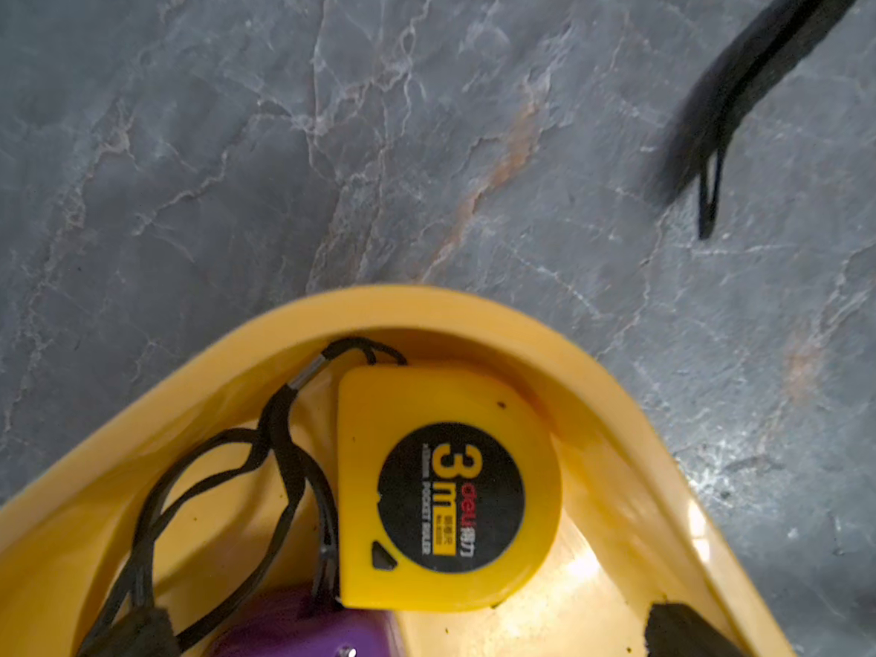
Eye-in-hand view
Planning a pinch grasp on the tape measure at (450, 478): how wide is it? (Unit: inches) Digits only.
Answer: 2.1
Please report the distance between the lens and the tape measure at (450, 478). (Unit: inches) Digits only.
Answer: 4.7
